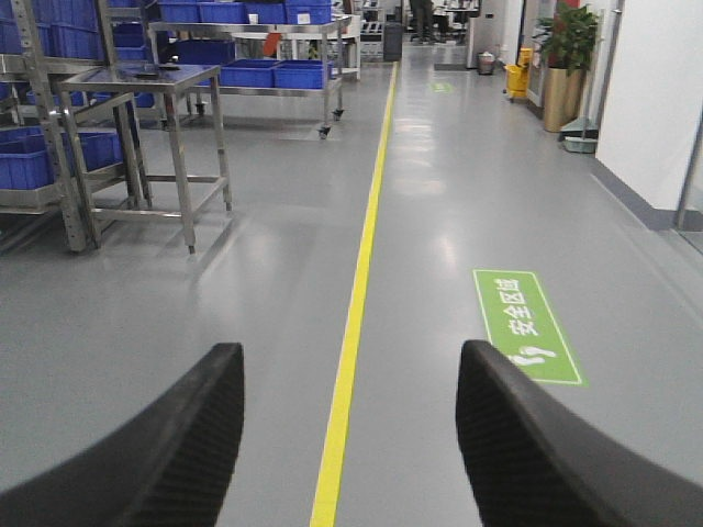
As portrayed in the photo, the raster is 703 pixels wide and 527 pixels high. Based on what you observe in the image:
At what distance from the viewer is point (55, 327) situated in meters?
1.830

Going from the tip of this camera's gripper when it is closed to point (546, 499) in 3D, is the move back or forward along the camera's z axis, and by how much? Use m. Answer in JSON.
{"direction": "back", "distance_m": 0.042}

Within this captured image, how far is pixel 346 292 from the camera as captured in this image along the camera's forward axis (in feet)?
6.909

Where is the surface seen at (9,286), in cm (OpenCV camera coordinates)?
(-126.7, 14.6, 202.9)

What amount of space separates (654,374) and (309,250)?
141.0 centimetres

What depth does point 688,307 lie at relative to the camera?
203.8 cm

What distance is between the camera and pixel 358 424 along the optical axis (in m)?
1.467

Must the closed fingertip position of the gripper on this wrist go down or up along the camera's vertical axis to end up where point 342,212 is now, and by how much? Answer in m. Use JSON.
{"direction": "up", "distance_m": 0.214}

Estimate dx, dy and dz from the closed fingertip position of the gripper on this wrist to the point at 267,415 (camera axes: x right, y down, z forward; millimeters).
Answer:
(-228, 433, 1369)

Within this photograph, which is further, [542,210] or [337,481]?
[542,210]

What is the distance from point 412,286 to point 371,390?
660mm

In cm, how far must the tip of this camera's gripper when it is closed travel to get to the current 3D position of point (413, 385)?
153.5

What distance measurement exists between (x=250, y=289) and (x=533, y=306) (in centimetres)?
107.6

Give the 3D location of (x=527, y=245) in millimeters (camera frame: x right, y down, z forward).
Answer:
(824, -7, 2532)

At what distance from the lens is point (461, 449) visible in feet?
0.421

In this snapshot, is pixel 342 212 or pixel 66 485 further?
pixel 342 212

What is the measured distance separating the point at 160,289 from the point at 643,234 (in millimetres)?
2244

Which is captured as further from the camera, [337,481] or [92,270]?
[92,270]

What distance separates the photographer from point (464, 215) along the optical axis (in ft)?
9.357

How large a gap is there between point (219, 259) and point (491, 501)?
7.716 ft

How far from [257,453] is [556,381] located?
892mm

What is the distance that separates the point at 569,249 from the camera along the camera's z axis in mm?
2465

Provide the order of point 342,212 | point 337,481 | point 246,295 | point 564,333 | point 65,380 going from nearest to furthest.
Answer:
point 337,481
point 65,380
point 564,333
point 246,295
point 342,212

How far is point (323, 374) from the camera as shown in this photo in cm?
164.4

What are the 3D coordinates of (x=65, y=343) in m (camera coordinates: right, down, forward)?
(-0.908, 0.307, 1.740)

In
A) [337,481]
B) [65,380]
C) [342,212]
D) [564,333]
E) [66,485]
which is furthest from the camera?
[342,212]

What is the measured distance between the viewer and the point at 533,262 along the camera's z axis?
234.8cm
